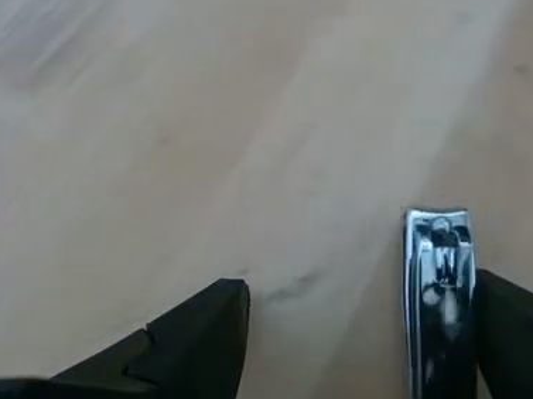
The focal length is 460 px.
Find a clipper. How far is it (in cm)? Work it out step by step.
Location: (437, 318)
Endpoints: (404, 332), (472, 332)
Size in pixels = 472 - 404 = 68 px
True size ≈ 1.5 cm
Distance from the camera = focal length × true size / size in pixels = 460 × 1.5 / 68 = 10.1 cm
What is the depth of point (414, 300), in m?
0.10
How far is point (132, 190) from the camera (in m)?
0.12
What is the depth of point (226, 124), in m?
0.12
